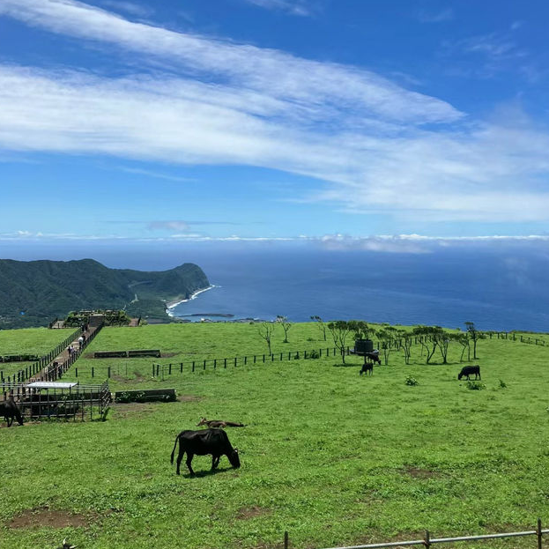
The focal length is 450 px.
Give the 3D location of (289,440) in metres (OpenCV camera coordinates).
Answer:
(0.70, 7.69, 21.01)

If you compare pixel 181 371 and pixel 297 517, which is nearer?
pixel 297 517

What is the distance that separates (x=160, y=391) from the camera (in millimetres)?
32514

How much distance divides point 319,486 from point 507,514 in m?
5.76

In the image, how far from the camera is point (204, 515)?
13.6 m

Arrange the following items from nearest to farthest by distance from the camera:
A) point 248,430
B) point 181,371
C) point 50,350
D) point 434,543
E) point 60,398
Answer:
point 434,543 → point 248,430 → point 60,398 → point 181,371 → point 50,350

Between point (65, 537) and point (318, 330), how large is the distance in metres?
61.7

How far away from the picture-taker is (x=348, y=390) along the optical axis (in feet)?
111

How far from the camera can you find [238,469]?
57.2ft

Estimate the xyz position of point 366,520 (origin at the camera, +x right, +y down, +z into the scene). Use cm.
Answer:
(264, 708, 1305)

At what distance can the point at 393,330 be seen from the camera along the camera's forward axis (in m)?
66.9

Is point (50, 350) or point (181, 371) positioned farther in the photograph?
point (50, 350)

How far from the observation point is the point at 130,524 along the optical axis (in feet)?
43.3

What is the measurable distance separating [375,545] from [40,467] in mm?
13830

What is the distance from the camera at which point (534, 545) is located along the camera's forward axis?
1192 cm

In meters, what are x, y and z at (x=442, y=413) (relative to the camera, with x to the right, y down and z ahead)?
(9.55, 7.92, 25.69)

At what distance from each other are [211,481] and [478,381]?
28209 millimetres

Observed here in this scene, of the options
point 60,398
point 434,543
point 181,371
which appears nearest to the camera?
point 434,543

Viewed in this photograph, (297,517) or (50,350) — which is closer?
(297,517)

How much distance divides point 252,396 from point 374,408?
9.19 metres

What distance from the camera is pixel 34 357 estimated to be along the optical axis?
50983 mm

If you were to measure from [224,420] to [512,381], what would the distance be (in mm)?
25985

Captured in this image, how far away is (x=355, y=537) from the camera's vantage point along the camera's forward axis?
483 inches
